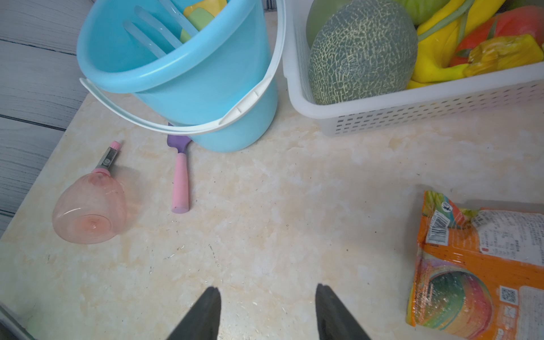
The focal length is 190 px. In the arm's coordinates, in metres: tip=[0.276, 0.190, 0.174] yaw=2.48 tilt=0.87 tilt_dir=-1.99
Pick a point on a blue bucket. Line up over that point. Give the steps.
Blue bucket: at (212, 97)
Where the gripper would land: (304, 271)
Gap right in the picture ≈ -0.070 m
Gap up in the picture ≈ 0.156 m
Picture right, in the arm's axes = (cos(yaw), sin(yaw)) = (cos(2.48), sin(2.48)) = (-0.789, 0.614)
Picture up, in the arm's axes = (-sin(yaw), cos(yaw)) = (-0.614, -0.789)
Move = gap right · picture right + gap up · picture up = -0.070 · (-0.789, 0.614) + 0.156 · (-0.614, -0.789) = (-0.041, -0.166) m
New position = tip + move = (0.276, 0.190) + (-0.041, -0.166) = (0.235, 0.024) m
Distance to move = √((-0.041)² + (-0.166)²) = 0.171 m
Lined up already (within 0.02 m)? 0.171 ≥ 0.02, so no
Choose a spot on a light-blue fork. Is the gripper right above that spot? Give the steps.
Light-blue fork: at (158, 27)
Where the gripper would land: (304, 271)
Gap right in the picture ≈ -0.161 m
Gap up in the picture ≈ 0.282 m
Picture right, in the arm's axes = (cos(yaw), sin(yaw)) = (cos(2.48), sin(2.48)) = (-0.789, 0.614)
Picture up, in the arm's axes = (-sin(yaw), cos(yaw)) = (-0.614, -0.789)
Move = gap right · picture right + gap up · picture up = -0.161 · (-0.789, 0.614) + 0.282 · (-0.614, -0.789) = (-0.046, -0.321) m
New position = tip + move = (0.276, 0.190) + (-0.046, -0.321) = (0.230, -0.131) m
Distance to move = √((-0.046)² + (-0.321)²) = 0.324 m
Lined up (within 0.02 m)? 0.324 ≥ 0.02, so no
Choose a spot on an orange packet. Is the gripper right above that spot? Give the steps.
Orange packet: at (476, 265)
Where the gripper would land: (304, 271)
Gap right in the picture ≈ 0.162 m
Gap up in the picture ≈ 0.011 m
Picture right, in the arm's axes = (cos(yaw), sin(yaw)) = (cos(2.48), sin(2.48)) = (-0.789, 0.614)
Picture up, in the arm's axes = (-sin(yaw), cos(yaw)) = (-0.614, -0.789)
Move = gap right · picture right + gap up · picture up = 0.162 · (-0.789, 0.614) + 0.011 · (-0.614, -0.789) = (-0.135, 0.091) m
New position = tip + move = (0.276, 0.190) + (-0.135, 0.091) = (0.141, 0.281) m
Distance to move = √((-0.135)² + 0.091²) = 0.163 m
Lined up (within 0.02 m)? 0.163 ≥ 0.02, so no
